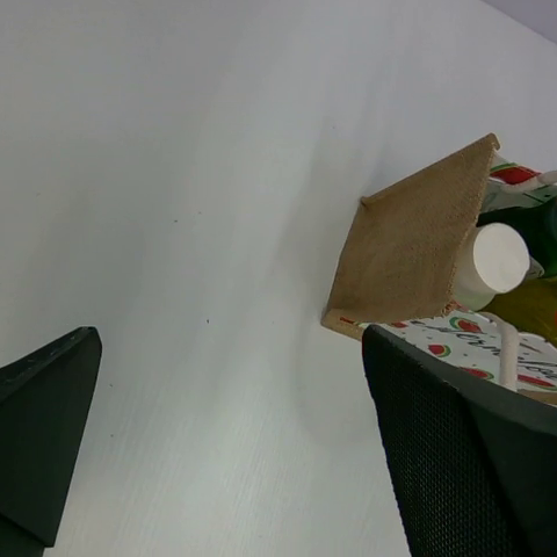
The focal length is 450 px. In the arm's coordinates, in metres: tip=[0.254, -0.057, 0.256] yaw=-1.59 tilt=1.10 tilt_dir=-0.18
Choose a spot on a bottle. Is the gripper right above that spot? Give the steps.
Bottle: at (555, 226)
Spot straight below the gripper: (144, 359)
Error right in the image ≈ 0.273 m
Error up in the image ≈ 0.091 m
Image right, in the arm's axes = (cos(yaw), sin(yaw)) = (cos(-1.59), sin(-1.59)) = (-0.019, -1.000)
Image up, in the arm's axes = (-sin(yaw), cos(yaw)) = (1.000, -0.019)
Move = error right * image right + error up * image up = 0.273 * (-0.019, -1.000) + 0.091 * (1.000, -0.019) = (0.086, -0.275) m
Target = tip + move = (0.254, -0.057) + (0.086, -0.275) = (0.340, -0.332) m
Distance to move = sqrt(0.086^2 + (-0.275)^2) = 0.288 m
Lined up (within 0.02 m)? 0.288 >= 0.02, so no
